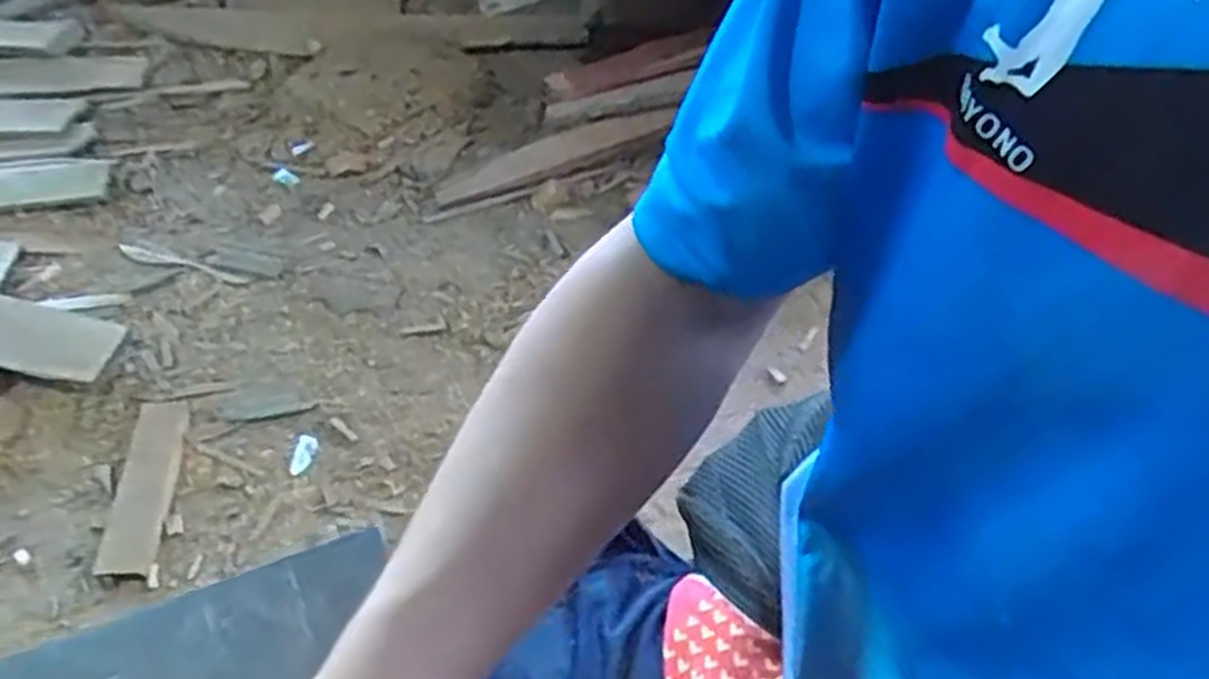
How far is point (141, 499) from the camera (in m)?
1.42
